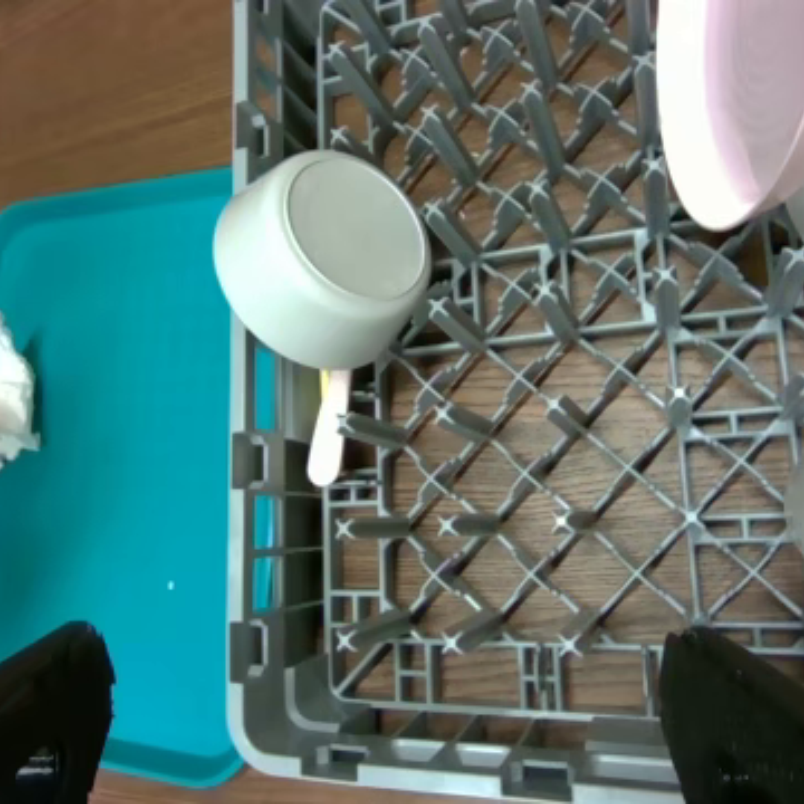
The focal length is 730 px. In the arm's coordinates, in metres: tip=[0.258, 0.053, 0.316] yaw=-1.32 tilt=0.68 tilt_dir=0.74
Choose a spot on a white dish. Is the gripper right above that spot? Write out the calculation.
White dish: at (764, 56)
Going straight down, the gripper lands at: (596, 554)
Gap right in the picture ≈ 0.088 m
Gap up in the picture ≈ 0.222 m
Picture right, in the arm's axes = (cos(yaw), sin(yaw)) = (cos(-1.32), sin(-1.32)) = (0.248, -0.969)
Picture up, in the arm's axes = (-sin(yaw), cos(yaw)) = (0.969, 0.248)
Move = gap right × picture right + gap up × picture up = 0.088 × (0.248, -0.969) + 0.222 × (0.969, 0.248) = (0.237, -0.030) m
Goal = tip + move = (0.258, 0.053) + (0.237, -0.030) = (0.495, 0.023) m
Length of the move = √(0.237² + (-0.030)²) = 0.239 m
Lined up (within 0.02 m)? 0.239 ≥ 0.02, so no
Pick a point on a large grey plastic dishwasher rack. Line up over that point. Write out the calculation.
Large grey plastic dishwasher rack: at (586, 280)
Going straight down, the gripper lands at: (596, 554)
Gap right in the picture ≈ 0.000 m
Gap up in the picture ≈ 0.154 m
Picture right, in the arm's axes = (cos(yaw), sin(yaw)) = (cos(-1.32), sin(-1.32)) = (0.248, -0.969)
Picture up, in the arm's axes = (-sin(yaw), cos(yaw)) = (0.969, 0.248)
Move = gap right × picture right + gap up × picture up = 0.000 × (0.248, -0.969) + 0.154 × (0.969, 0.248) = (0.149, 0.038) m
Goal = tip + move = (0.258, 0.053) + (0.149, 0.038) = (0.407, 0.091) m
Length of the move = √(0.149² + 0.038²) = 0.154 m
Lined up before the move (within 0.02 m)? 0.154 ≥ 0.02, so no
